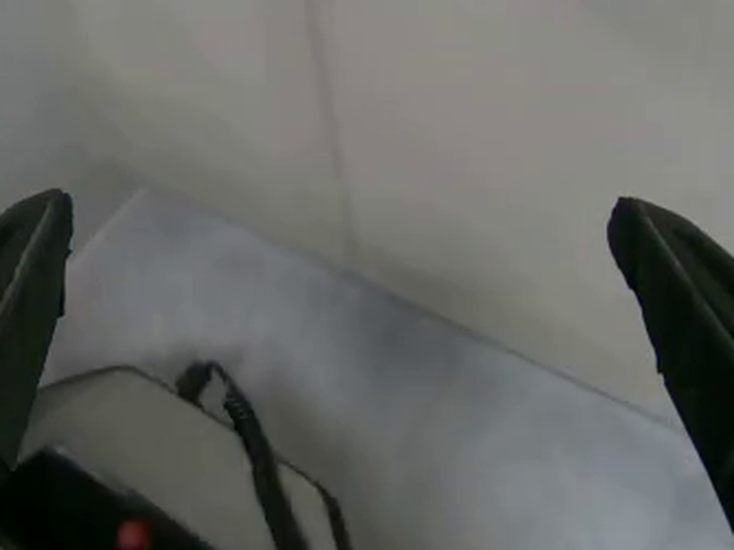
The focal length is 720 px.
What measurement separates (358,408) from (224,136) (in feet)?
1.168

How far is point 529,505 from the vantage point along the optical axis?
2.611 feet

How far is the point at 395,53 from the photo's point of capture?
1.642ft

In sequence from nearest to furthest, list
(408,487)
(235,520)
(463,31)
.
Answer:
(463,31), (235,520), (408,487)

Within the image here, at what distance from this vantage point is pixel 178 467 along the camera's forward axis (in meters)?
0.634

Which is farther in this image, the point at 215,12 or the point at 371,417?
the point at 371,417

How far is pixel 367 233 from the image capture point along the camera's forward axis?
0.765 m

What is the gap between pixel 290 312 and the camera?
94.1 cm

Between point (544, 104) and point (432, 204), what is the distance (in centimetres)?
18.7

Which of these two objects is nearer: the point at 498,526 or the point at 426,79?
the point at 426,79

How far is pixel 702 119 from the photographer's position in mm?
413

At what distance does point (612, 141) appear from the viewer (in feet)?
1.505

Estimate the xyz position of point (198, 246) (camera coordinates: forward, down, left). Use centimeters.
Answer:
(100.4, -4.1, 23.8)

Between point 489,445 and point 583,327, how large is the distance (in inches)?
8.71

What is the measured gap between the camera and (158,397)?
0.680 m

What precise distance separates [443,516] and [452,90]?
0.492m

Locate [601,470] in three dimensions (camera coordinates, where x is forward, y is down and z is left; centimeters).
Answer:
(79.6, 20.3, -24.4)

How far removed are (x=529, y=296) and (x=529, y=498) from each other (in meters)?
0.250

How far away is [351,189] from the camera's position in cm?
69.5

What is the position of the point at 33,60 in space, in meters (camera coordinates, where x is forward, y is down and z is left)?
(0.816, -0.258, 0.398)

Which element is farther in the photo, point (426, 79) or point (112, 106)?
point (112, 106)

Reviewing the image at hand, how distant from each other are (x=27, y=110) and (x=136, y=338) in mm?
328

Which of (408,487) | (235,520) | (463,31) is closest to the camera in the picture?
(463,31)
